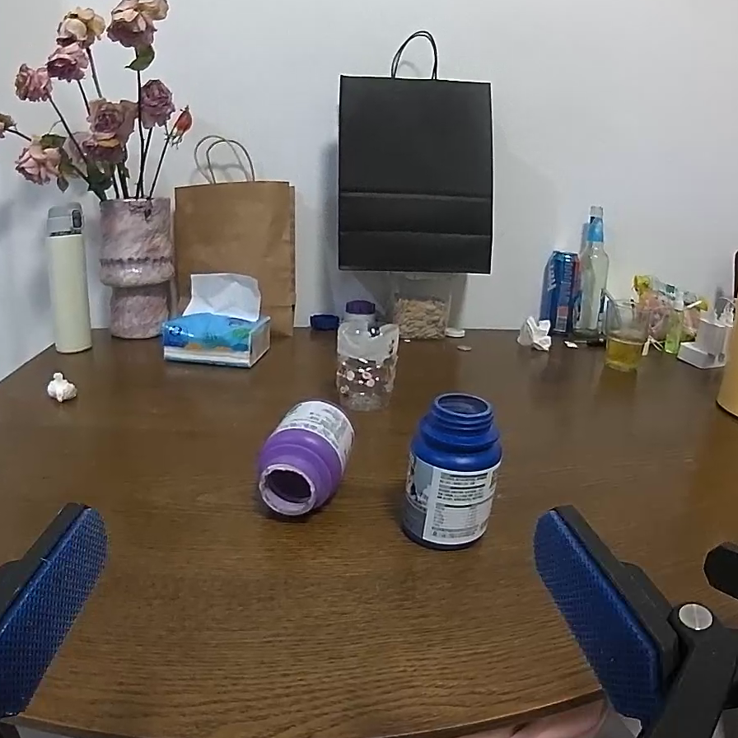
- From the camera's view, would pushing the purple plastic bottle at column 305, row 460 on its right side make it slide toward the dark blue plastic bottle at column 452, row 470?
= no
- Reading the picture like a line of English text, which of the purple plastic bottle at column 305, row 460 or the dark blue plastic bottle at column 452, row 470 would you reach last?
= the dark blue plastic bottle
